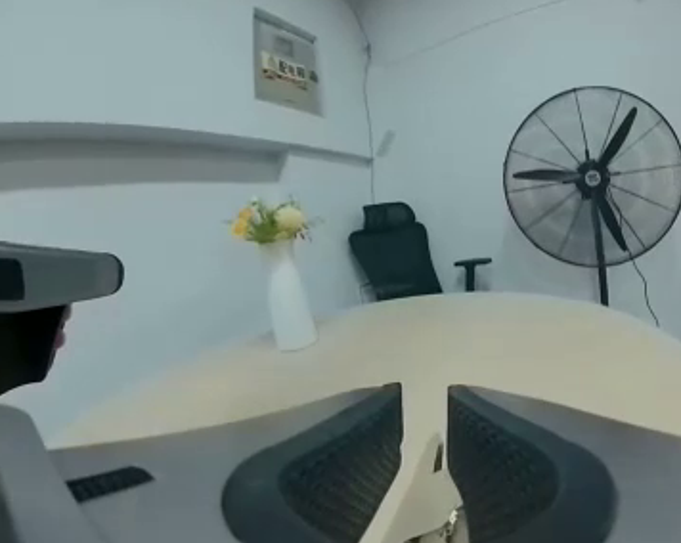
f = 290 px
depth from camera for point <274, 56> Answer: 1.36 metres from the camera.
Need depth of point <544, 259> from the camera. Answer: Its depth is about 1.39 metres.
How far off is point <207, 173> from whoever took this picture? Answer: Point <207, 173> sits about 1.27 metres away.
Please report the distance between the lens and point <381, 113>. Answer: 1.88 metres from the camera.
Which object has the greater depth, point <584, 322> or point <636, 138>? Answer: Probably point <636, 138>.
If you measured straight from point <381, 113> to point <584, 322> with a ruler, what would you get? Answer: ~1.95 metres
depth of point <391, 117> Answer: Roughly 1.84 metres from the viewpoint.
